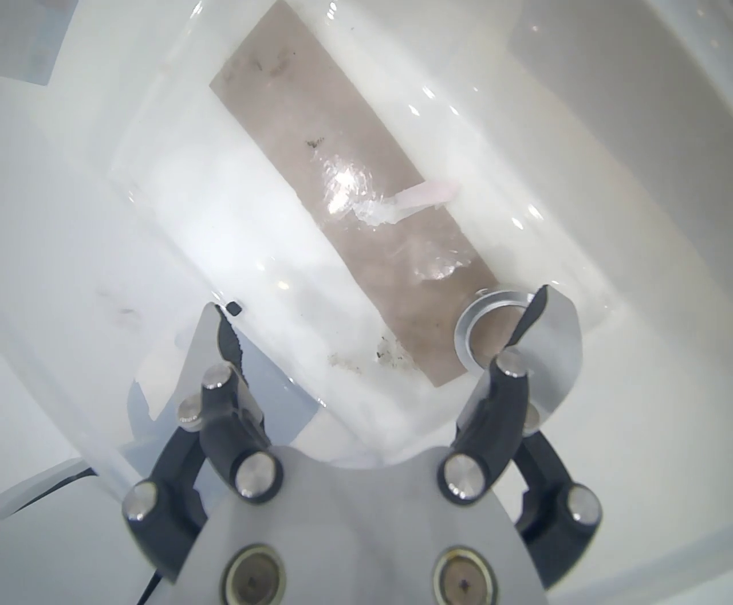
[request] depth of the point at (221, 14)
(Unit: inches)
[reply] 5.3
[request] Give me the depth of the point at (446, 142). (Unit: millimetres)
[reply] 129
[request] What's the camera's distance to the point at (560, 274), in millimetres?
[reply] 132
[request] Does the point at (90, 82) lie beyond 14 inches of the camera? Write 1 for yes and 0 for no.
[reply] 0
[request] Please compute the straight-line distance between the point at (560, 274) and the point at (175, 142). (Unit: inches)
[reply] 8.9
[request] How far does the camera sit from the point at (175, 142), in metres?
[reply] 0.157
